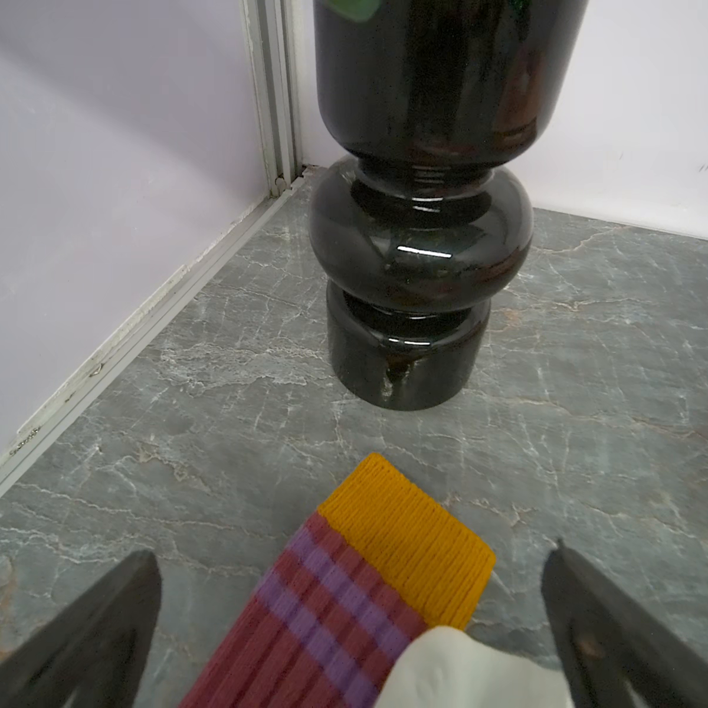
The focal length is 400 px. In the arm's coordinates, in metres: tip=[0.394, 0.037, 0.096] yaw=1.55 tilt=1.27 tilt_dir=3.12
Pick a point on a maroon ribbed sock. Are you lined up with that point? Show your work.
Maroon ribbed sock: pixel (324, 618)
Where the gripper would land, going straight down: (341, 650)
Gap right in the picture ≈ -0.007 m
Gap up in the picture ≈ 0.009 m
Picture right, in the arm's axes = (cos(yaw), sin(yaw)) = (cos(1.55), sin(1.55)) = (0.021, 1.000)
Picture up, in the arm's axes = (-sin(yaw), cos(yaw)) = (-1.000, 0.021)
Move = gap right × picture right + gap up × picture up = -0.007 × (0.021, 1.000) + 0.009 × (-1.000, 0.021) = (-0.009, -0.007) m
Target = tip + move = (0.394, 0.037) + (-0.009, -0.007) = (0.385, 0.030) m
Length of the move = √((-0.009)² + (-0.007)²) = 0.011 m
Lined up (within 0.02 m)? 0.011 < 0.02, so yes
